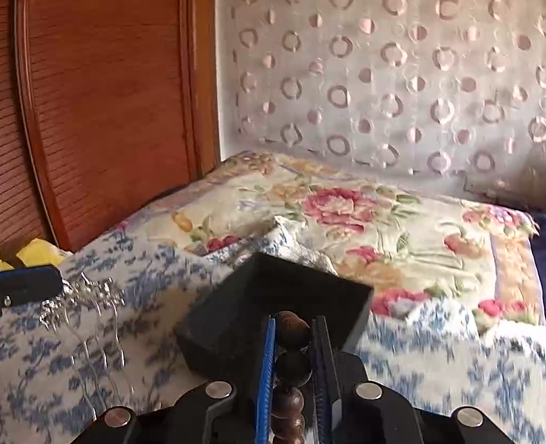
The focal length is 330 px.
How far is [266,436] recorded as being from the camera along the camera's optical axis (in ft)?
0.21

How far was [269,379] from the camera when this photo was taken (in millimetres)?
85

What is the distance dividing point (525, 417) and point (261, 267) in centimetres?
30.2

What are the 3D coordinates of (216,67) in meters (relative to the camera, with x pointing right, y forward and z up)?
(-0.420, 2.182, 1.122)

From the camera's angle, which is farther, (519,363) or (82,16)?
(82,16)

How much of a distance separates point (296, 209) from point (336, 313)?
2.826ft

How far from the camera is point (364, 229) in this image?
1.02 metres

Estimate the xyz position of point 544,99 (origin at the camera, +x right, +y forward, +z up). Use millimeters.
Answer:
(1518, 1291, 739)

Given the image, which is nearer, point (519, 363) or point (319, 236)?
point (519, 363)

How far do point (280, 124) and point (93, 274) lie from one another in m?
1.95

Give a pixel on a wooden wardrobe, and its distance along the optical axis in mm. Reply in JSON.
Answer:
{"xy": [29, 99], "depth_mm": 669}

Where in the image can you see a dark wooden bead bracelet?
[290, 398]

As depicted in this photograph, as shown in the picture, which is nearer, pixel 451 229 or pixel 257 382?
pixel 257 382

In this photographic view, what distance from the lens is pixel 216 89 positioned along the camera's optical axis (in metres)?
2.24

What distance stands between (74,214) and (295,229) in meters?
0.71

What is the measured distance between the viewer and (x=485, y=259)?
33.50 inches

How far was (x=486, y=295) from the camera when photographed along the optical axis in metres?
0.71

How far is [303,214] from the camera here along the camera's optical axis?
1.12 m

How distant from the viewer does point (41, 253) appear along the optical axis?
58.8 centimetres
